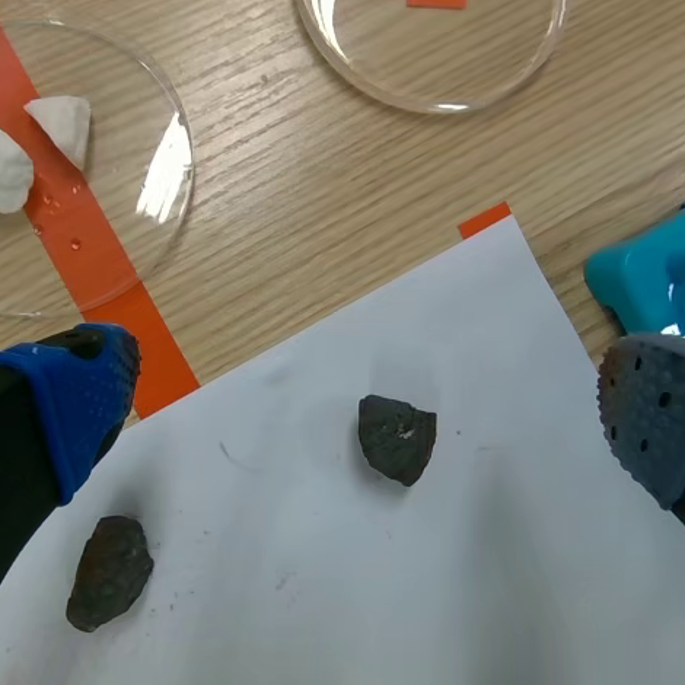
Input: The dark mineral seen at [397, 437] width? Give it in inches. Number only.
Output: 0.9
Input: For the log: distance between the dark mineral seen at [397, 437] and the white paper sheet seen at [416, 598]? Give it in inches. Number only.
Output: 2.2
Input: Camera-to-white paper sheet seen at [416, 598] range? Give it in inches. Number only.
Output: 6.9
